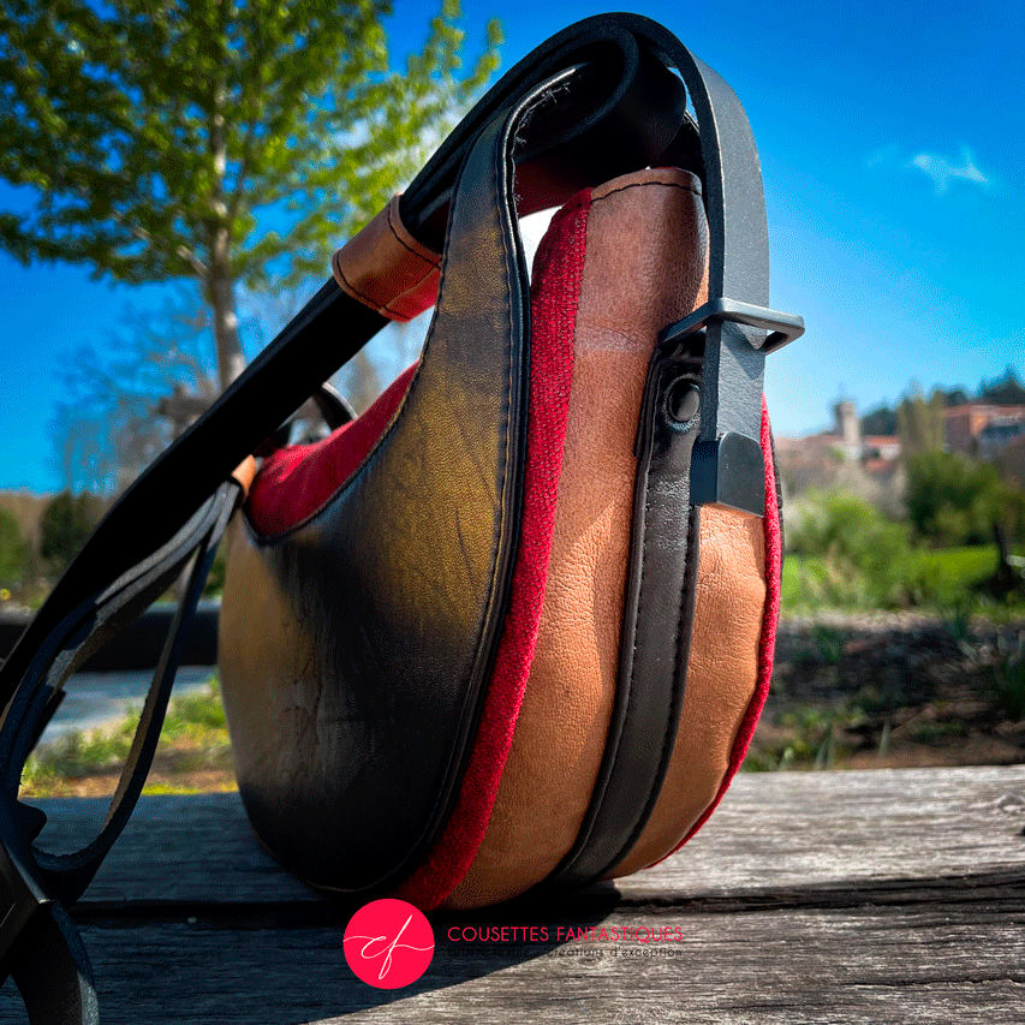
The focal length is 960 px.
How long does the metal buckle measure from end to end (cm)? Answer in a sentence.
Measured along its longest side, the metal buckle is about 3.6 cm.
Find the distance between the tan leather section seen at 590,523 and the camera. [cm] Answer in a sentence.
The distance between the lens and the tan leather section seen at 590,523 is 25.2 cm.
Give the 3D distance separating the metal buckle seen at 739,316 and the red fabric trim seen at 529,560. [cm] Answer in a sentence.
The straight-line distance between the metal buckle seen at 739,316 and the red fabric trim seen at 529,560 is 8.2 cm.
